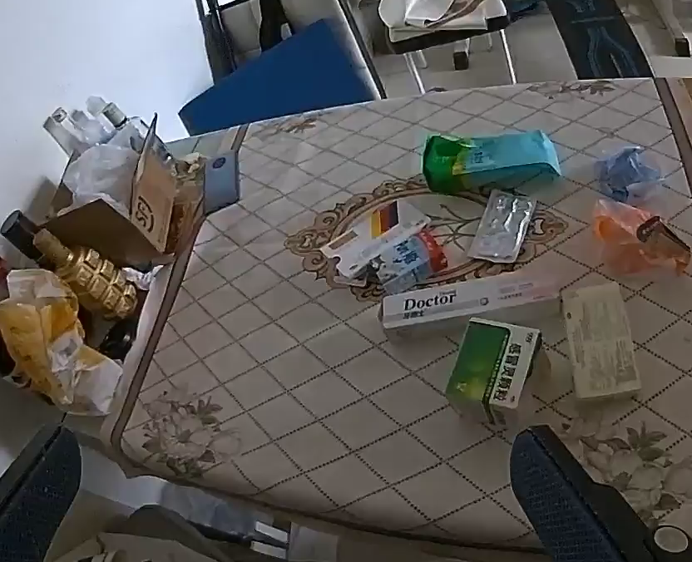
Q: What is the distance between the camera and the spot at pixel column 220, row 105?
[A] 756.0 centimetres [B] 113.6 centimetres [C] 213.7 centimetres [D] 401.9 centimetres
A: B
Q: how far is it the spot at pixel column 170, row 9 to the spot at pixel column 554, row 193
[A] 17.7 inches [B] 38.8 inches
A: B
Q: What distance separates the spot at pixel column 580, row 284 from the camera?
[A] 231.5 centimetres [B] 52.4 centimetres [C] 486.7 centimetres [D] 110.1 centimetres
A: B
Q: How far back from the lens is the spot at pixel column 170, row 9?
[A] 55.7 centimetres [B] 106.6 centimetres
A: B
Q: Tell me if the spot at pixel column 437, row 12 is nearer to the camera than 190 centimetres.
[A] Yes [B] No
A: A
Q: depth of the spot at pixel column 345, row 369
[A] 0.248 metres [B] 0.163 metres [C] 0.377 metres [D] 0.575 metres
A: D
